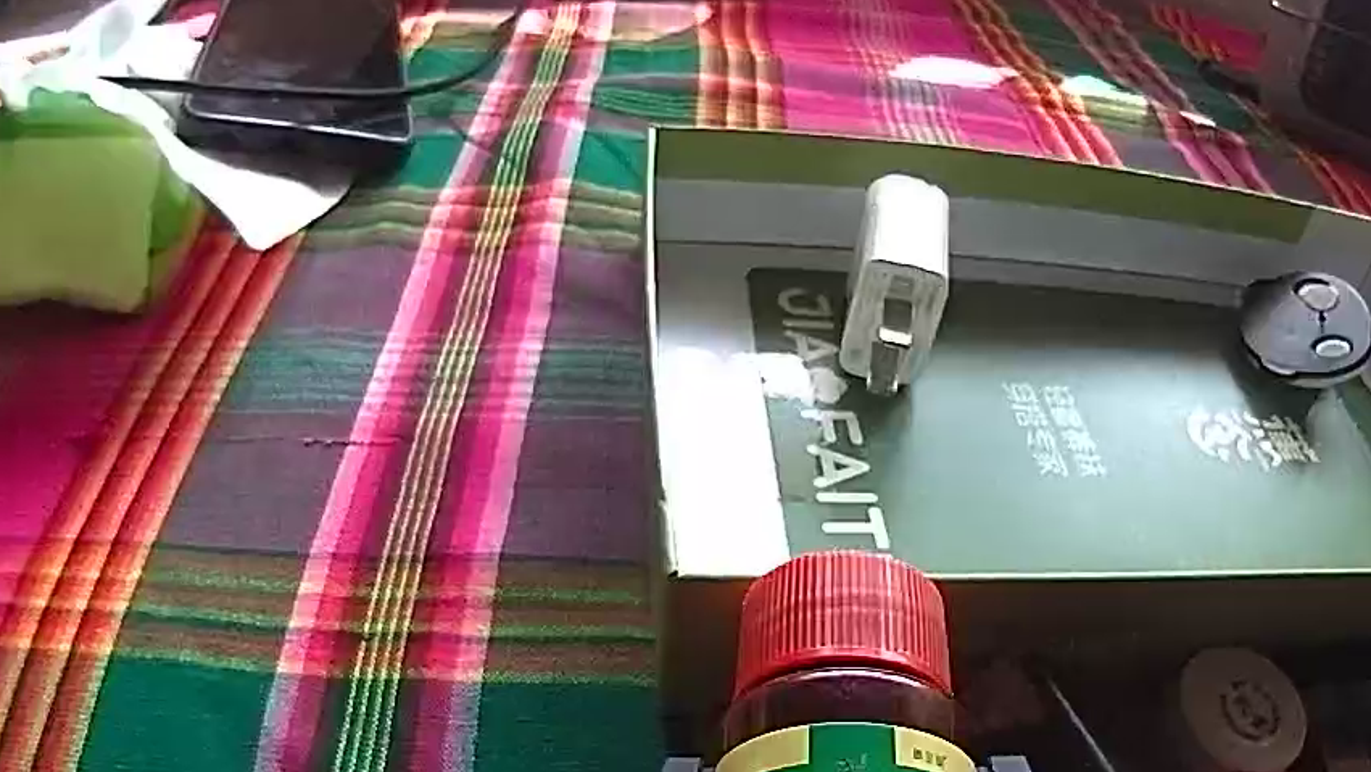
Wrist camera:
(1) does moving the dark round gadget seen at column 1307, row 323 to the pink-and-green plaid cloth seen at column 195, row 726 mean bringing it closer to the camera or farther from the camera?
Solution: closer
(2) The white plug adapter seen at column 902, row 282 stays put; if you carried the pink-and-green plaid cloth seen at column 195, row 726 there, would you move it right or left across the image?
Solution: right
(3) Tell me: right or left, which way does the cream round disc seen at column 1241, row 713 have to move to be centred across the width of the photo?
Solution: left
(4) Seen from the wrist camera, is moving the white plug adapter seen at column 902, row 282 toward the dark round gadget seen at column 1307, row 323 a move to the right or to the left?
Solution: right
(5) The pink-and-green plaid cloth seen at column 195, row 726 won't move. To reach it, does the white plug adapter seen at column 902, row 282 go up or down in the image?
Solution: down
